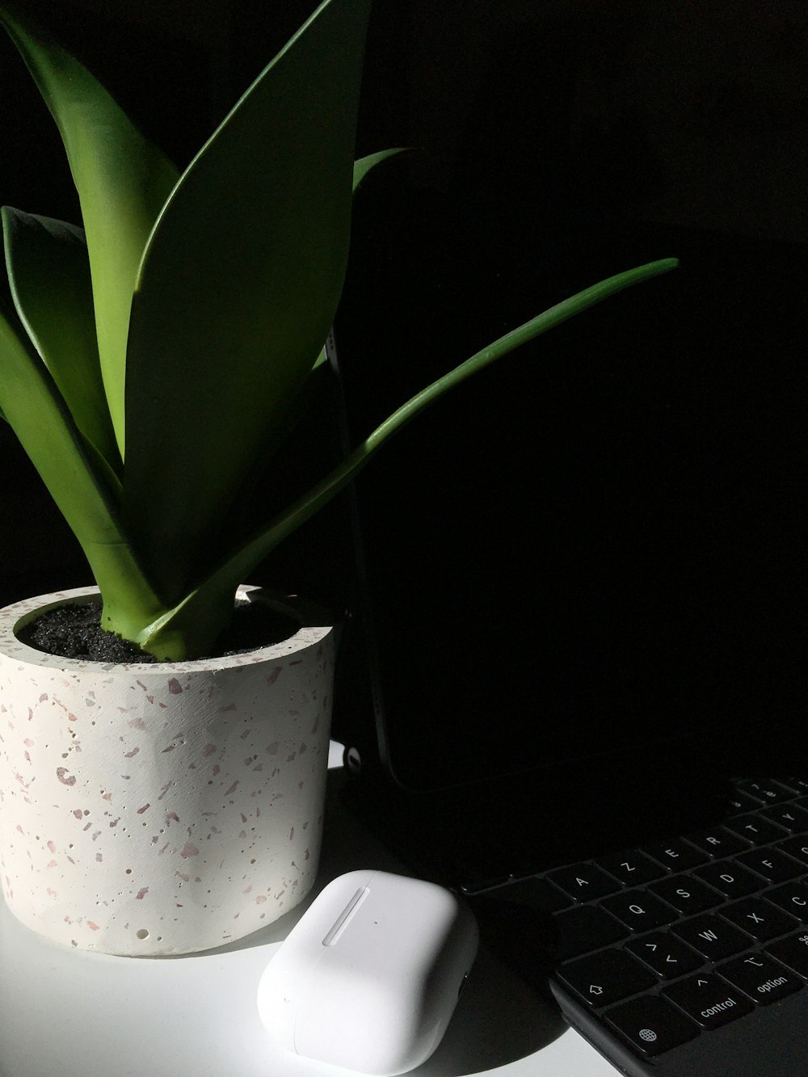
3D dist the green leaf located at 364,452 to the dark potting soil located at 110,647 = 9 cm.
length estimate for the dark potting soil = 9 cm.
